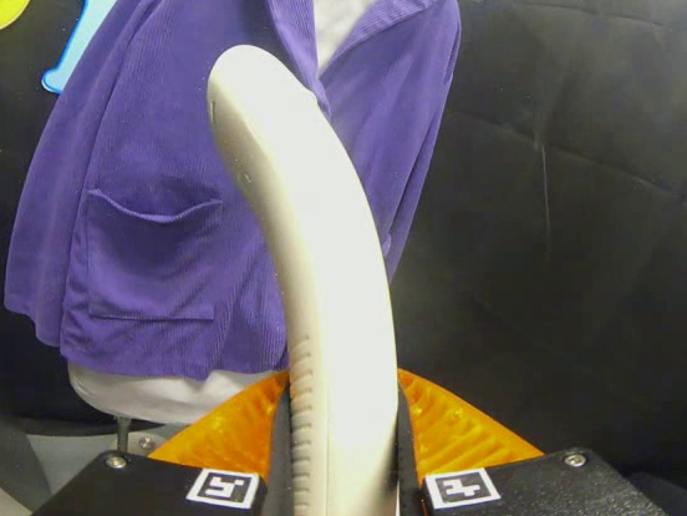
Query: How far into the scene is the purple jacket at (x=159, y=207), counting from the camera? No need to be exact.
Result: about 318 millimetres
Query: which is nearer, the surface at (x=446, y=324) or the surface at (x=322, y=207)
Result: the surface at (x=322, y=207)
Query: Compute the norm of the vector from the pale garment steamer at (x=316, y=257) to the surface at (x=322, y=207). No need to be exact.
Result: about 17 millimetres
